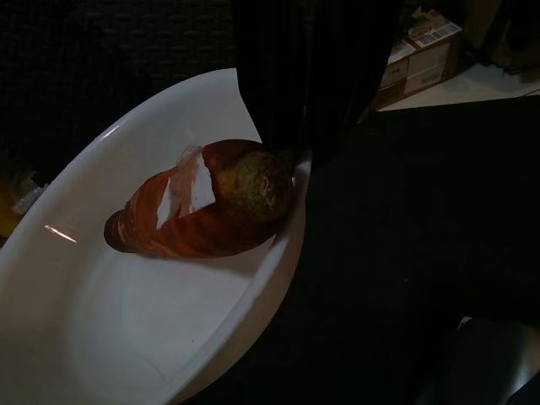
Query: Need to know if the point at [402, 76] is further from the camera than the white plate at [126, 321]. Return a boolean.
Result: true
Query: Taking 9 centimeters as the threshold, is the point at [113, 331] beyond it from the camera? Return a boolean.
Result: true
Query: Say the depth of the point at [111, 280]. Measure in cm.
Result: approx. 18.3 centimeters
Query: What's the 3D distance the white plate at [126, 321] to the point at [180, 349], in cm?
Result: approx. 4.0 centimeters
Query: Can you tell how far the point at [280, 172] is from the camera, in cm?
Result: approx. 9.5 centimeters
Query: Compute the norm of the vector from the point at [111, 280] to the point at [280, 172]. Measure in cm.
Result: approx. 13.5 centimeters
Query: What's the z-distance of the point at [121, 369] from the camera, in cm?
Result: approx. 14.5 centimeters
